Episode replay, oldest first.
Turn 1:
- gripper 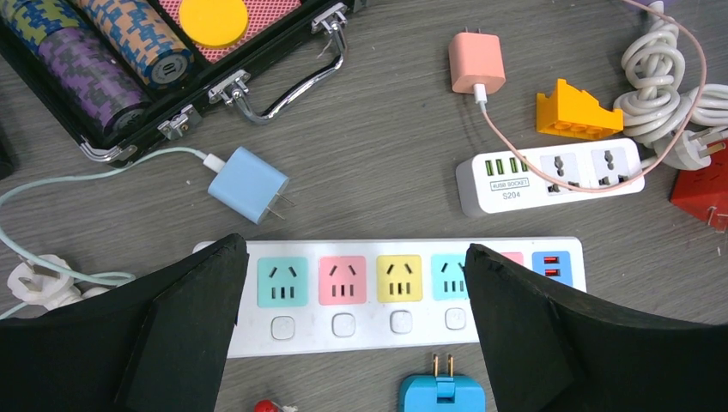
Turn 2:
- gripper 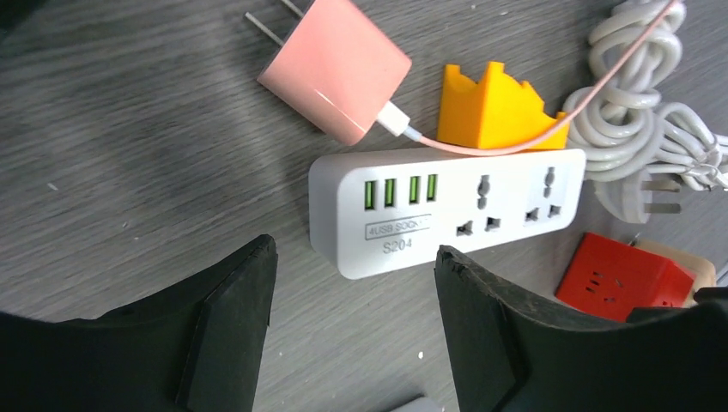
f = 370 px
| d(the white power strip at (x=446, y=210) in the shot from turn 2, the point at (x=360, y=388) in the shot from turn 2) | 12.5 cm |
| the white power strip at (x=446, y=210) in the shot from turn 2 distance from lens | 17.2 cm |
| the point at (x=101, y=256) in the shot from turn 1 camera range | 26.7 cm |
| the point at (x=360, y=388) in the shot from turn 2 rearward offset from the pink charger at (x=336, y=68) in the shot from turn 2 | 9.1 cm |
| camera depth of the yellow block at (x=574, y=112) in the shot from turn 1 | 31.5 cm |
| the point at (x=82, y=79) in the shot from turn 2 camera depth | 12.1 cm |
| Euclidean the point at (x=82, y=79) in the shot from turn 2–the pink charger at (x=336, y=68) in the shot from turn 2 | 8.4 cm |
